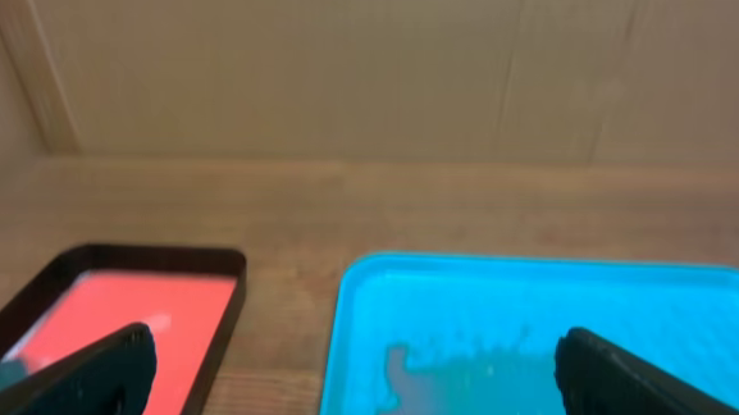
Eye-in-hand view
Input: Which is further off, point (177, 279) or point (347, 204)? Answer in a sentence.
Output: Given point (177, 279) and point (347, 204), the farther one from the lens is point (347, 204).
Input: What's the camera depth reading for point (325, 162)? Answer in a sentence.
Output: The camera sees point (325, 162) at a depth of 63.6 centimeters.
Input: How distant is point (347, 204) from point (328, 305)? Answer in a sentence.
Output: The estimated distance from point (347, 204) to point (328, 305) is 17.6 centimeters.
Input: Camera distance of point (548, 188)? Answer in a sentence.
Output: Point (548, 188) is at a depth of 56.9 centimeters.
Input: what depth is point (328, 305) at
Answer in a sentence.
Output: Point (328, 305) lies at roughly 39.2 centimeters from the camera.
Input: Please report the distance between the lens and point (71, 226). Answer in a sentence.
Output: The range from the camera to point (71, 226) is 49.7 centimeters.
